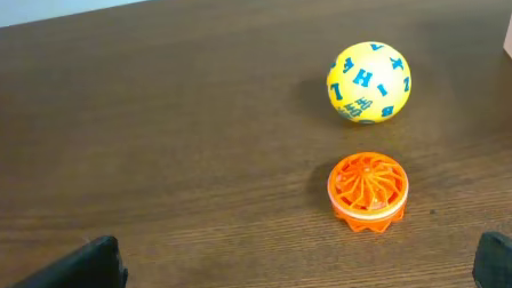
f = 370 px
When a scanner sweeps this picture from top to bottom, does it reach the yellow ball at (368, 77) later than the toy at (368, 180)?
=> no
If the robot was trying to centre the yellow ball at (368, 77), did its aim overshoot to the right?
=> no
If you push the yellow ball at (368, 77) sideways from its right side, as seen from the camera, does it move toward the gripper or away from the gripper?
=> toward the gripper
